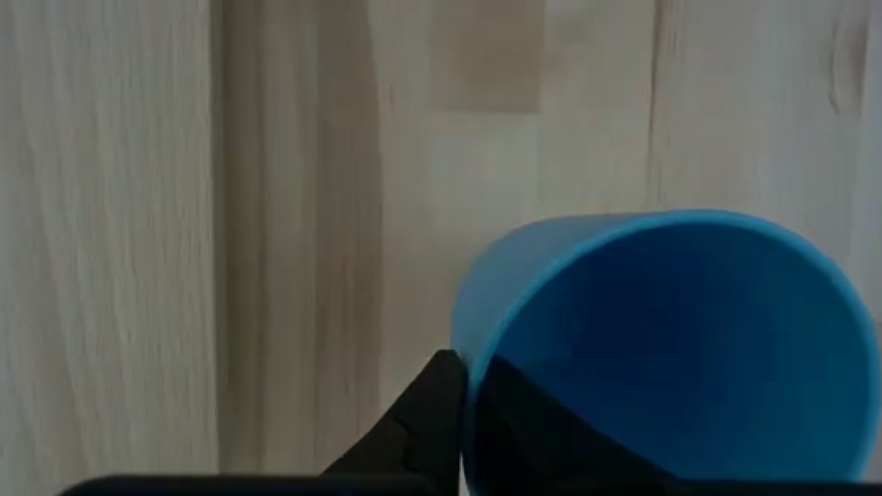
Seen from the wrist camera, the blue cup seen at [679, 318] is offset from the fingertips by six centimetres right.
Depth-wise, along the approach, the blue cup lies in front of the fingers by four centimetres.
